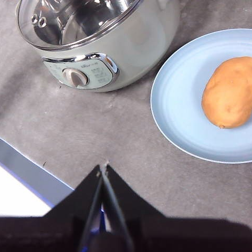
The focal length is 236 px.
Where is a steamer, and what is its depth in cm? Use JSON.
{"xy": [141, 47], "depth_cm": 33.5}
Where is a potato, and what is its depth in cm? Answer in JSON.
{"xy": [231, 92], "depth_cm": 28.0}
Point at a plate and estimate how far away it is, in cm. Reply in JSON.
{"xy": [177, 116], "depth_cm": 35.3}
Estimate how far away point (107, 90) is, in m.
0.396
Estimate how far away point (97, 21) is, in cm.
46.6
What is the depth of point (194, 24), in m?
0.408
